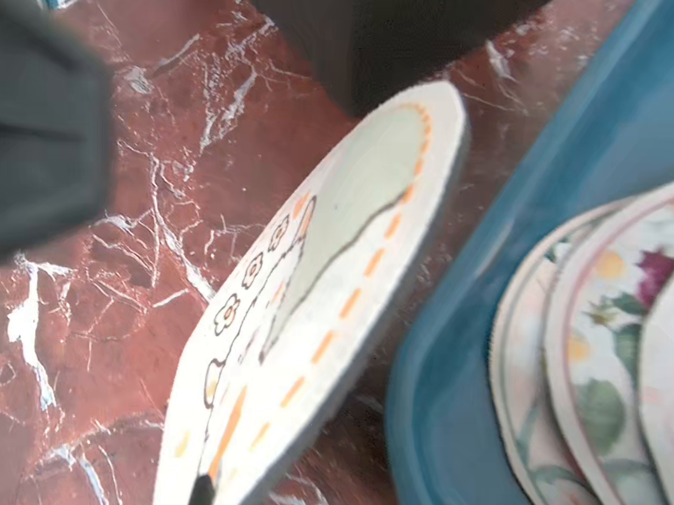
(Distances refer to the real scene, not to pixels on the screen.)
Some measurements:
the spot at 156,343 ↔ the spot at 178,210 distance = 8 centimetres
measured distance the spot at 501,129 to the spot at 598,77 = 8 centimetres
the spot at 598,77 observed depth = 19 centimetres
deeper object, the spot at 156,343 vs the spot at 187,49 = The spot at 187,49
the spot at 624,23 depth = 20 centimetres
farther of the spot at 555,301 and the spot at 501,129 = The spot at 501,129
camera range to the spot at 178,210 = 25 centimetres
